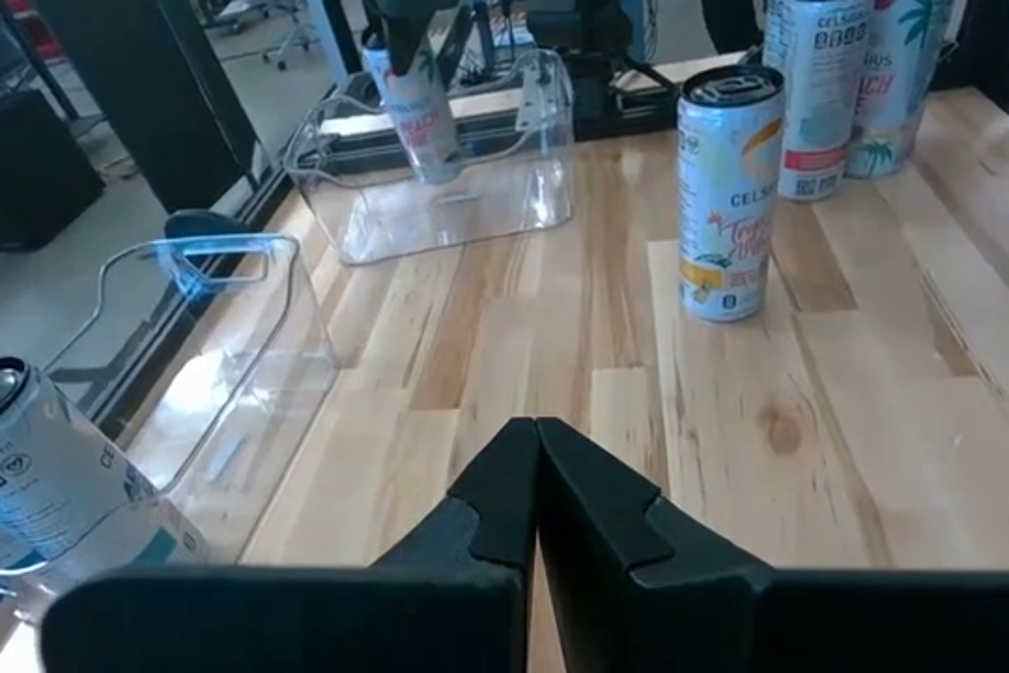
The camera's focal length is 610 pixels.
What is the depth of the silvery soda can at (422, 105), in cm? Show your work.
Physical size ≈ 5.3 cm
Edge pixels: (390, 118), (446, 97)
Apparent size = √((446 − 390)² + (118 − 97)²) = 60 px
Depth = focal length × physical size / apparent size = 610 × 5.3 / 60 = 53.9 cm
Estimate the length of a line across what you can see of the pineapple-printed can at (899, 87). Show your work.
Physical size ≈ 5.0 cm
Edge pixels: (862, 81), (925, 92)
Apparent size = √((925 − 862)² + (92 − 81)²) = 64 px
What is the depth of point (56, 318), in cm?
250.9
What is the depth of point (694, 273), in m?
0.405
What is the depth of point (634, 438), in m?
0.364
